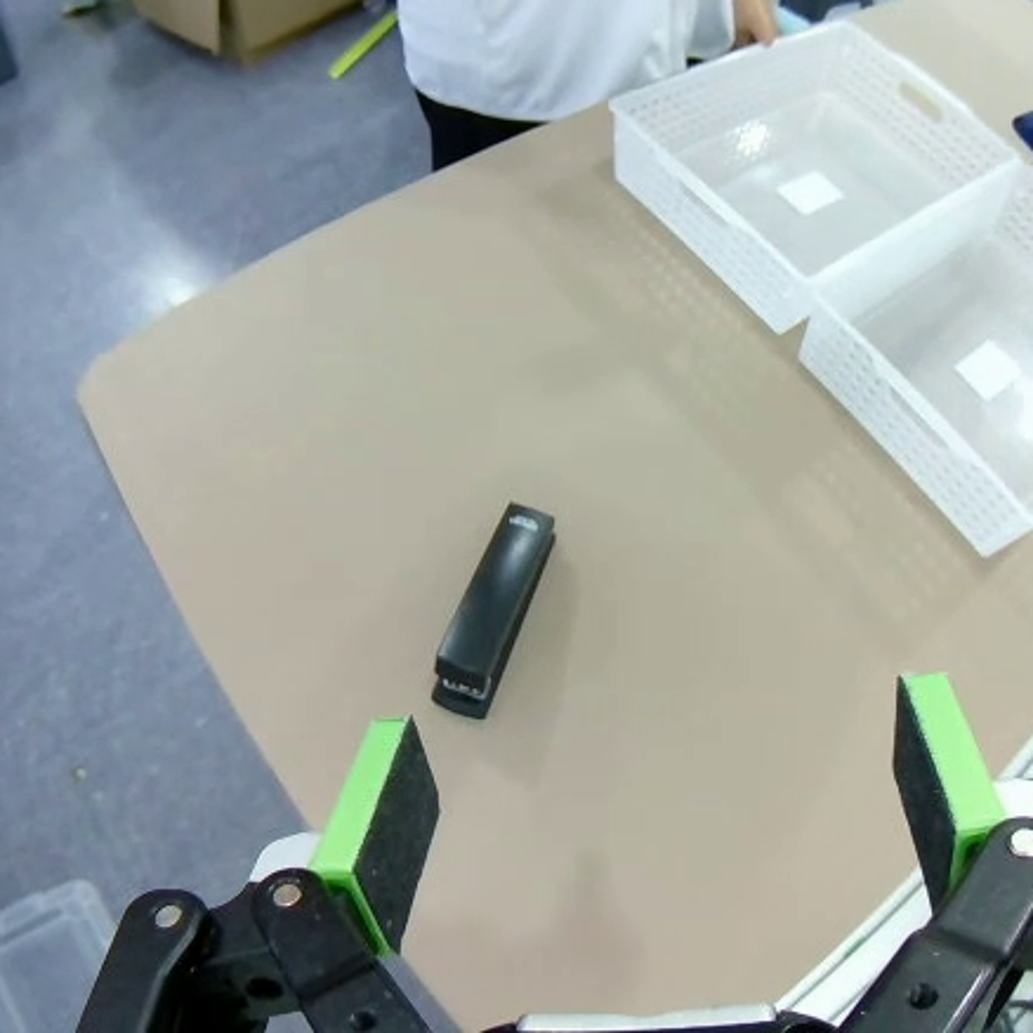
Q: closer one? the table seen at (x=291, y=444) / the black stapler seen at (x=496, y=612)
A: black stapler
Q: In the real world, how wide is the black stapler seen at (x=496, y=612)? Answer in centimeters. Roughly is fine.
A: 3
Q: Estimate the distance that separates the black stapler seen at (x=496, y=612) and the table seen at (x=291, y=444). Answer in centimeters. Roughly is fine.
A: 19
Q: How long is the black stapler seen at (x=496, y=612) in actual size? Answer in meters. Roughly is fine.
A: 0.12
